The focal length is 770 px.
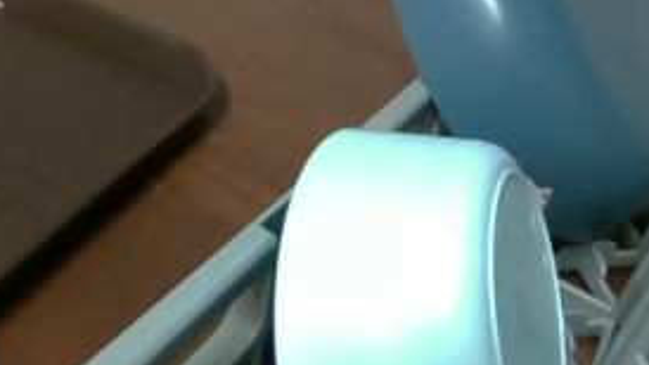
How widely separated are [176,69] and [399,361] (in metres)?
0.296

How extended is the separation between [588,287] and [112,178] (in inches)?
8.44

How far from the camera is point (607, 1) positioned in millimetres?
301

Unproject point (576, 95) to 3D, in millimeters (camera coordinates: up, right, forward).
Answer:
(31, 91, 269)

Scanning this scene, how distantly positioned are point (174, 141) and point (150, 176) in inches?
1.09

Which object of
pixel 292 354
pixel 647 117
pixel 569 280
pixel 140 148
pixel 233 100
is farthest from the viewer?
pixel 233 100

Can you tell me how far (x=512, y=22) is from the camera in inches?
10.31

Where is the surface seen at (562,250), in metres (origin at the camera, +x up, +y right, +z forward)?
(-0.029, 0.105, 0.332)

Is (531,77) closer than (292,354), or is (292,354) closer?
(292,354)

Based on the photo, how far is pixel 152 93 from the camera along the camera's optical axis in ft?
1.354

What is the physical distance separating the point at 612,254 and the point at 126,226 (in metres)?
0.213

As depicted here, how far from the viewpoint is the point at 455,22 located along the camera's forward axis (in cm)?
26.7

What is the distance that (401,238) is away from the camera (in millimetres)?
183

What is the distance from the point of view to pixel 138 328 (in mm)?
177

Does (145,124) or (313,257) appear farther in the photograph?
(145,124)

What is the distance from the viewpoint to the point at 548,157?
0.277 metres

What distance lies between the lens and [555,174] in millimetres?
281

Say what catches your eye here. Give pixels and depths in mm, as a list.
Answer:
- bowl (415,333): 172 mm
